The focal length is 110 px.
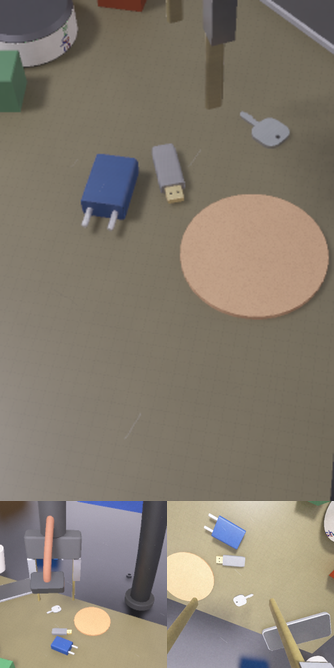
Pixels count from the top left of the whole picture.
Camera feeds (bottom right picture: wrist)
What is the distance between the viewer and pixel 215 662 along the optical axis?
322mm

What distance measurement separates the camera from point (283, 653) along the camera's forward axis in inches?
12.90

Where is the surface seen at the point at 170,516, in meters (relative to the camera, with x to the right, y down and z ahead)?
(-0.128, -0.109, 0.157)

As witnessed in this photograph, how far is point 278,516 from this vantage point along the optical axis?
0.579ft

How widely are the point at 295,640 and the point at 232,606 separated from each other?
0.189m

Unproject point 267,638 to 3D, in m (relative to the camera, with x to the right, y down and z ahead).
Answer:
(0.041, 0.136, 0.284)

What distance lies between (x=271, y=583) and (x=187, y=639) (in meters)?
0.259

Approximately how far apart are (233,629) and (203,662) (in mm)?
161

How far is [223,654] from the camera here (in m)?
0.310

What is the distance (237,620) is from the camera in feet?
0.856

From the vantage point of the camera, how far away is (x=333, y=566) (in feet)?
0.741

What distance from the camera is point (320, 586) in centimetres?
24.3

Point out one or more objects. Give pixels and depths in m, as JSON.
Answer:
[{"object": "phone", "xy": [300, 630], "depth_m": 0.282}, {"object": "coaster", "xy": [186, 576], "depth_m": 0.197}, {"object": "plug", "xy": [231, 560], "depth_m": 0.188}, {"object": "charger", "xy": [227, 531], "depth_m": 0.161}, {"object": "key", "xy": [241, 599], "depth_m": 0.233}]

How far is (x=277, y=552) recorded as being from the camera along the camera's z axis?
0.202 meters

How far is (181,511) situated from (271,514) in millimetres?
144
